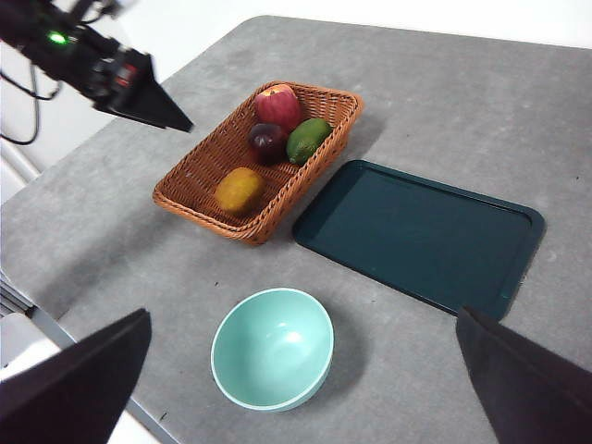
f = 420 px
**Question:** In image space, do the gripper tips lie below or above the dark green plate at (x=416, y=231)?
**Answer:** Below.

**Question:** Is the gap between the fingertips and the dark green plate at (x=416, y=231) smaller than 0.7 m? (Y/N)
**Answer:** Y.

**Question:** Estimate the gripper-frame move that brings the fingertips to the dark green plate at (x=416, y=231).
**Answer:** 0.135 m to the right, 0.121 m down, 0.356 m forward.

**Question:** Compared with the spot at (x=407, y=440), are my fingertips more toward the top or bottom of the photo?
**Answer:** Top.

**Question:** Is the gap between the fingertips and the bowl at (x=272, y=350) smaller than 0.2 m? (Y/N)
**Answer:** N.

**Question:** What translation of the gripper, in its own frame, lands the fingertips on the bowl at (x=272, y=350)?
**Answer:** 0.033 m to the left, 0.213 m down, 0.256 m forward.

